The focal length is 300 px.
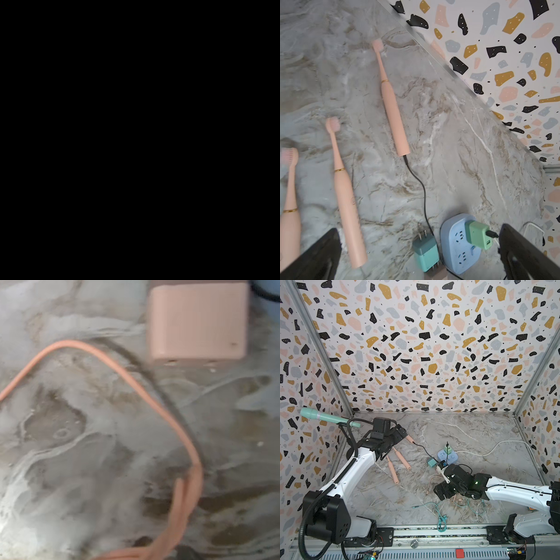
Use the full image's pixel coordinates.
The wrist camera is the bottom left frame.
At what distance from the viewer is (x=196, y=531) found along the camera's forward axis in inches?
6.84

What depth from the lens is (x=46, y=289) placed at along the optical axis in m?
0.167

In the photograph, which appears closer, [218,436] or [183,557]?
[183,557]

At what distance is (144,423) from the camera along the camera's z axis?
6.79 inches

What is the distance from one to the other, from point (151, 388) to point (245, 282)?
0.060 m

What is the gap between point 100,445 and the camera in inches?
6.64

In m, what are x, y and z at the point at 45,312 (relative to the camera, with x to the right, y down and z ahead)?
(-0.054, -0.059, 0.167)

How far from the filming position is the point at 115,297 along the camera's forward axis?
0.566ft

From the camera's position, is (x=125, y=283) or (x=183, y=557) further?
(x=125, y=283)

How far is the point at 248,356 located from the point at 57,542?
13.5cm

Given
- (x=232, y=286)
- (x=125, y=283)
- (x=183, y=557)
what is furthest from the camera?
(x=125, y=283)

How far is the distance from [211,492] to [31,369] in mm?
111

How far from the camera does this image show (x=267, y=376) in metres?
0.181

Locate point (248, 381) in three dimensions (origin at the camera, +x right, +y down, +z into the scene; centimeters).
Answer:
(5.0, -1.9, 18.0)

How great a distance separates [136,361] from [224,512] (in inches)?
3.23

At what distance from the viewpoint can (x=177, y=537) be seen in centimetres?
16.1

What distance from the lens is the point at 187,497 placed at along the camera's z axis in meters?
0.167

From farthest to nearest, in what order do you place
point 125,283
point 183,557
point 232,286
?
point 125,283 → point 232,286 → point 183,557

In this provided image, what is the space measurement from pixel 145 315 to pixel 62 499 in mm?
105

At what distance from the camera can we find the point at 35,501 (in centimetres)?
16.3

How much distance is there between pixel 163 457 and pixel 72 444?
47 millimetres

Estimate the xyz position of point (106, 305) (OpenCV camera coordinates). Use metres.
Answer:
(-0.019, -0.061, 0.172)
